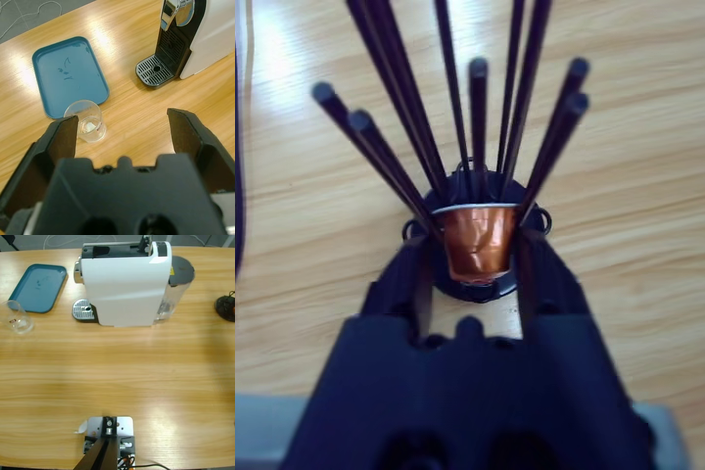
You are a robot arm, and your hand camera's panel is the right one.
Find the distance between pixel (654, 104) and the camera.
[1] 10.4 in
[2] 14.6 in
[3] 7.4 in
[1]
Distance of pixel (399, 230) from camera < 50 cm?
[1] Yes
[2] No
[1]
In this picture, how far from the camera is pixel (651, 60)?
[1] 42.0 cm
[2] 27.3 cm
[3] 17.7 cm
[2]
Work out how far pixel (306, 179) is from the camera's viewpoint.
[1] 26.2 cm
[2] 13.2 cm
[1]
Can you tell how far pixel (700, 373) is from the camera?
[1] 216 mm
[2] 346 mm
[1]
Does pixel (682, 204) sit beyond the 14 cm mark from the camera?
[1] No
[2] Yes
[2]
